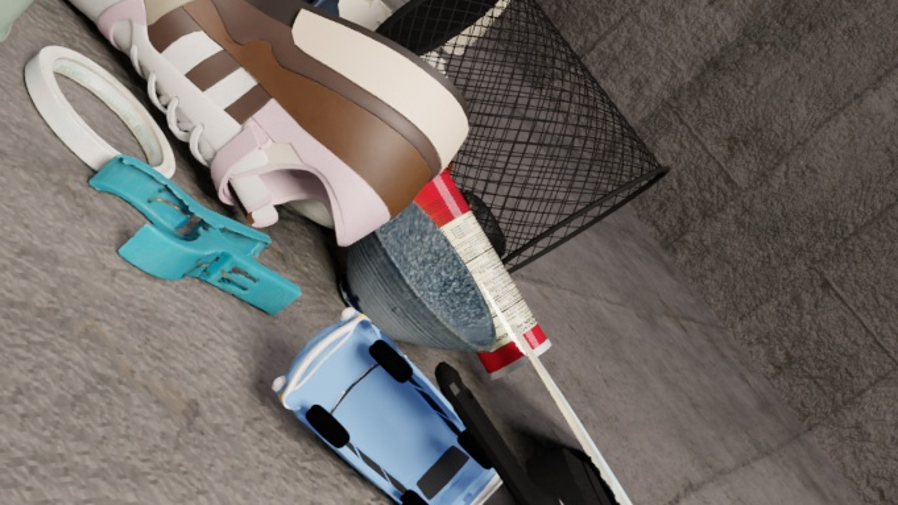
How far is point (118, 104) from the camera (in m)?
0.638
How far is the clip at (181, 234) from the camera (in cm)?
63.1
